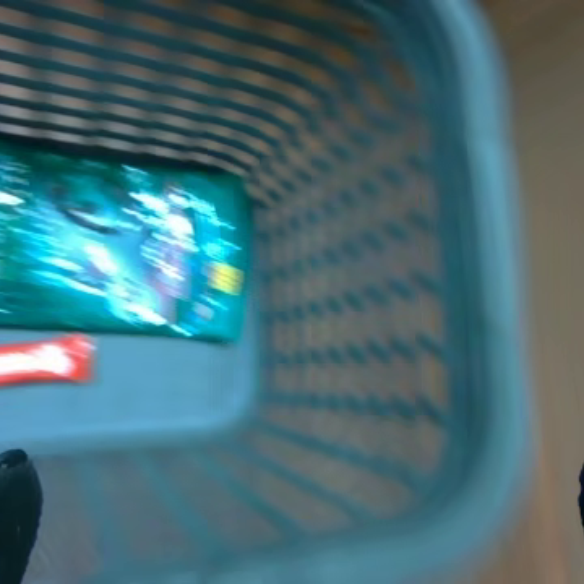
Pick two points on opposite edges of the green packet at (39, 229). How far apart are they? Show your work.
Physical size ≈ 13.2 cm
Opposite edges: (23, 327), (53, 149)
Size in the image = sqrt((53 - 23)^2 + (327 - 149)^2) = 181 px
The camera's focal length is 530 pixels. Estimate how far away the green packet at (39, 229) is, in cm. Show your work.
Depth = focal length * physical size / size in the image = 530 * 13.2 / 181 = 38.7 cm
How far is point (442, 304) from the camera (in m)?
0.28
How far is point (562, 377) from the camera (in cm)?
64.0
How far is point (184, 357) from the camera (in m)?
0.42
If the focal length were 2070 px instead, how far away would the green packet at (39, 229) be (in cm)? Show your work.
Depth = focal length * physical size / size in the image = 2070 * 13.2 / 181 = 151.0 cm
